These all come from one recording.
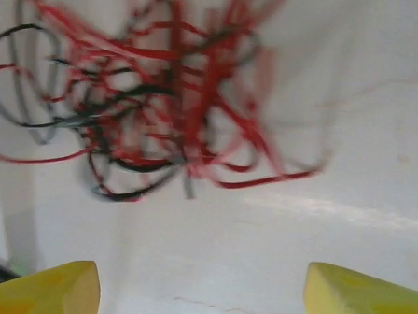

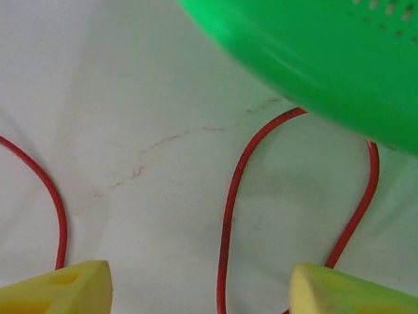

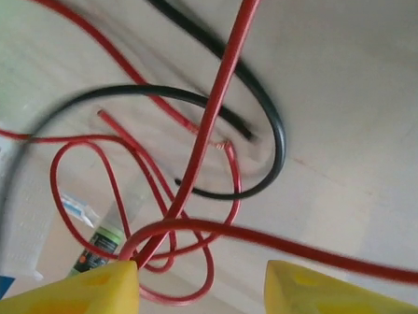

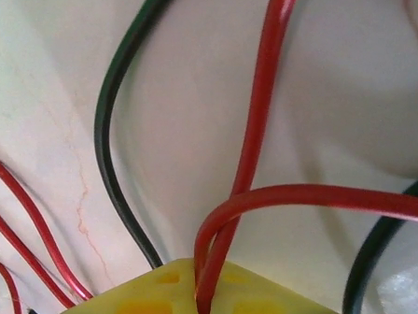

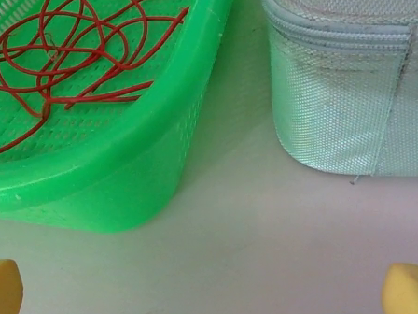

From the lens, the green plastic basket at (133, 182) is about 15.1 cm away.
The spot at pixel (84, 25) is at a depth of 32.7 cm.
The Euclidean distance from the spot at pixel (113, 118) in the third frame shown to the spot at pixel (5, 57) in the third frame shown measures 6.0 cm.
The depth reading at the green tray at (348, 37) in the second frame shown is 5.2 cm.
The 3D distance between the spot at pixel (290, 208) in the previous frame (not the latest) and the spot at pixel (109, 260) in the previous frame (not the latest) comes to 7.2 cm.
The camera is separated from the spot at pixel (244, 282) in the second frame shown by 14.3 cm.
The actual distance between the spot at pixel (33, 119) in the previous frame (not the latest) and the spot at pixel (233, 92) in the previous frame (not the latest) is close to 6.0 cm.
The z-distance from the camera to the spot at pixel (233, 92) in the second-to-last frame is 6.2 cm.
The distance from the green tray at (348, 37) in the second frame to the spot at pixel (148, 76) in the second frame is 11.3 cm.
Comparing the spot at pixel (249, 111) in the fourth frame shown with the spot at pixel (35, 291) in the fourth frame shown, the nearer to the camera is the spot at pixel (249, 111) in the fourth frame shown.
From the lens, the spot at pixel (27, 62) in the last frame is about 31.0 cm away.
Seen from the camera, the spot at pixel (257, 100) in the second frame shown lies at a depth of 14.9 cm.
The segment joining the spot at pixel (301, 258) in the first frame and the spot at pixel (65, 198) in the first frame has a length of 22.6 cm.
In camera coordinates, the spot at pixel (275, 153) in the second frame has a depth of 14.6 cm.
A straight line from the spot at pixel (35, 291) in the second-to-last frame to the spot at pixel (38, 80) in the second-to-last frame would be 13.5 cm long.
